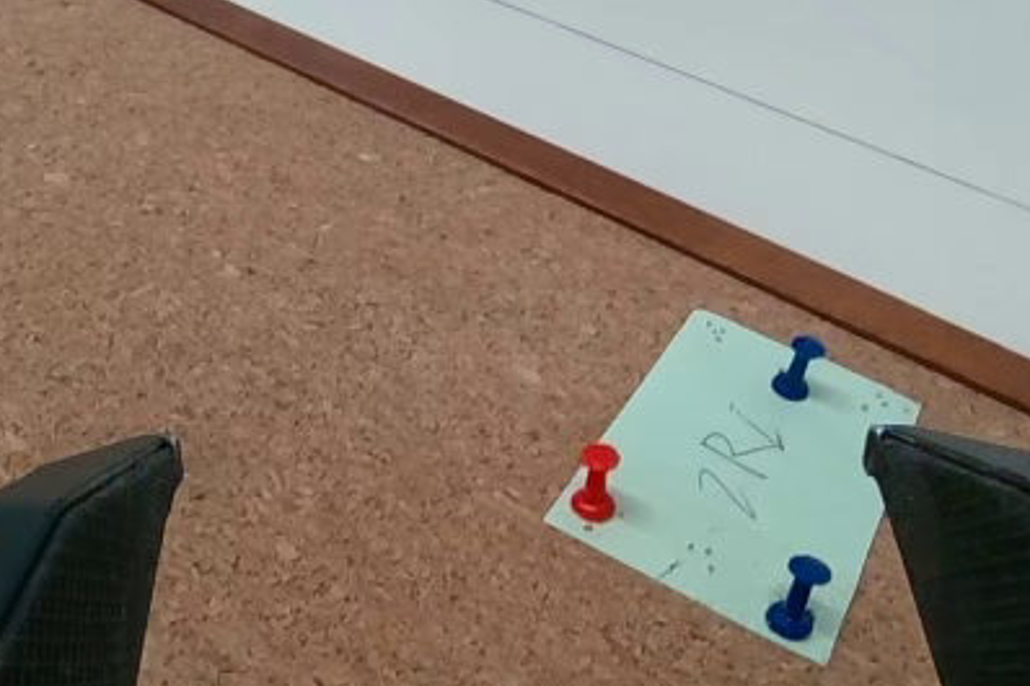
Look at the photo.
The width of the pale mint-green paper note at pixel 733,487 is 4.9 cm.
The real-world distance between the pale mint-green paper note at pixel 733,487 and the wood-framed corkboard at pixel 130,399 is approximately 11.0 cm.
